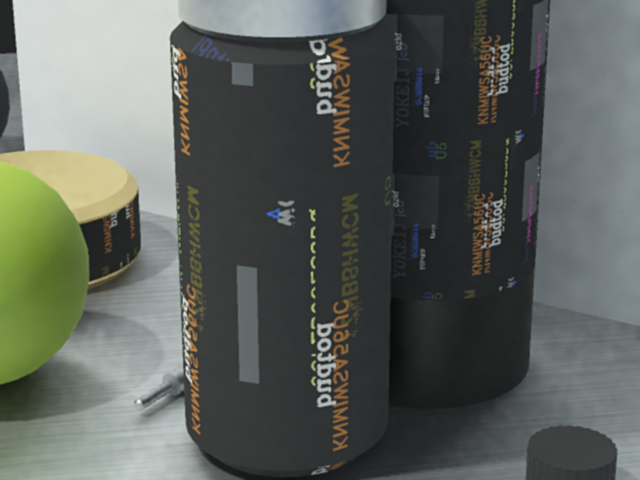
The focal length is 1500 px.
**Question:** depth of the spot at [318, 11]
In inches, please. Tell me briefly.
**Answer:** About 16.1 inches from the camera.

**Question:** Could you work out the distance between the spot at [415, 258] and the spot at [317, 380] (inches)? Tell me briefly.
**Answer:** About 2.4 inches, straight-line.

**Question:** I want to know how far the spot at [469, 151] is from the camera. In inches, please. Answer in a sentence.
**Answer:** The depth is 18.6 inches.

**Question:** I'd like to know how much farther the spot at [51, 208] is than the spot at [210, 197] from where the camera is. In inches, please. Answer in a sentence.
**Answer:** My estimate is 2.8 inches.

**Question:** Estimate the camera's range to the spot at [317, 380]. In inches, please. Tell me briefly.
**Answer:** 17.6 inches or so.

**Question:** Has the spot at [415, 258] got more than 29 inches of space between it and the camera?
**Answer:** nope

